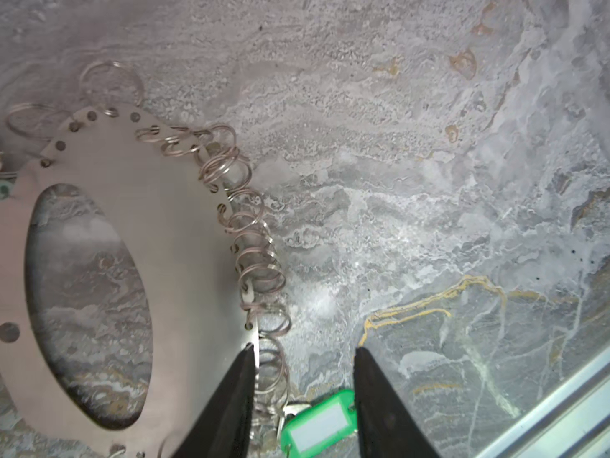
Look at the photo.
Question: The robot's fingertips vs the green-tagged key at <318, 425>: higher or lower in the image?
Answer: higher

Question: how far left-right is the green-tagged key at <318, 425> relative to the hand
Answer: 9 mm right

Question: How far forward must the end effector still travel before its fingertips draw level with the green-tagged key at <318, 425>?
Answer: 27 mm

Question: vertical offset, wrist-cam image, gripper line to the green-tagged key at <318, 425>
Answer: 86 mm down

